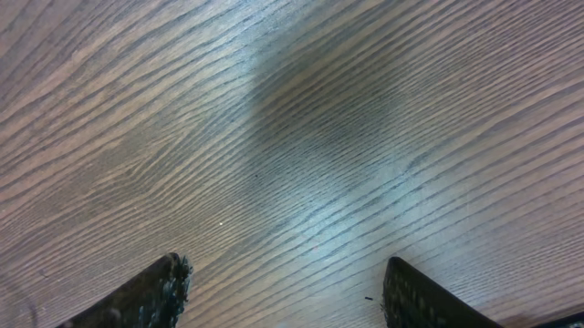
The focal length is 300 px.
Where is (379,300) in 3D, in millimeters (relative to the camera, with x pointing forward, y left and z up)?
(249, -76, -116)

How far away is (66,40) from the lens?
0.171 m

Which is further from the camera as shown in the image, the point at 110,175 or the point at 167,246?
the point at 167,246

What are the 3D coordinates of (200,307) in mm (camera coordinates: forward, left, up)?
(259, 78, -127)

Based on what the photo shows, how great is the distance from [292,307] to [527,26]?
0.256 metres

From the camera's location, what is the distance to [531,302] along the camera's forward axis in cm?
24.4

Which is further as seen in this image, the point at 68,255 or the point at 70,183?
the point at 68,255

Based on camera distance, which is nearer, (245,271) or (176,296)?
(176,296)

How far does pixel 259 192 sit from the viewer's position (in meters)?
0.209

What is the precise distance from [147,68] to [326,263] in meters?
0.187

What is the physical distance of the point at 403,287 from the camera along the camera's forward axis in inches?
3.12

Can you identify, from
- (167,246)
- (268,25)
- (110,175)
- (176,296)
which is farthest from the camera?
(167,246)

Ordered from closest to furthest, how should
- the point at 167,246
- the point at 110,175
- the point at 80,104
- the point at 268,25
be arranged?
the point at 268,25, the point at 80,104, the point at 110,175, the point at 167,246

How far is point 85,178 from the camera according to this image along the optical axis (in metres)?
0.208

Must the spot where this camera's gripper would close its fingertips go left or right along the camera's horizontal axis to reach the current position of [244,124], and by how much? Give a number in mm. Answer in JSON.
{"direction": "left", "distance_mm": 29}

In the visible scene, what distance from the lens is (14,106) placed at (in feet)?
0.618

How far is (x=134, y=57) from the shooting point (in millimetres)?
174

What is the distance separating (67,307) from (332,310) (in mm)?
237

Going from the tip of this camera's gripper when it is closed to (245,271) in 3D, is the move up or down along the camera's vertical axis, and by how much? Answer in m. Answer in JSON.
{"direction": "down", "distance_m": 0.053}

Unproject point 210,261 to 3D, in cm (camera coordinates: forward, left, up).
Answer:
(23.7, 6.3, -7.9)

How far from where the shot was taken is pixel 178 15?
164mm

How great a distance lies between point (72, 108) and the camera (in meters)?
0.188

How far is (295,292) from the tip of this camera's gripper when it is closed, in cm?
17.0

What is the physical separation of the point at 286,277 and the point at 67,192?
0.178 meters

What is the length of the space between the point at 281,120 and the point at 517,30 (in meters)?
0.141

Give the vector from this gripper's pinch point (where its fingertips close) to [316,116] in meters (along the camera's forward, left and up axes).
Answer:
(0.090, -0.017, 0.064)
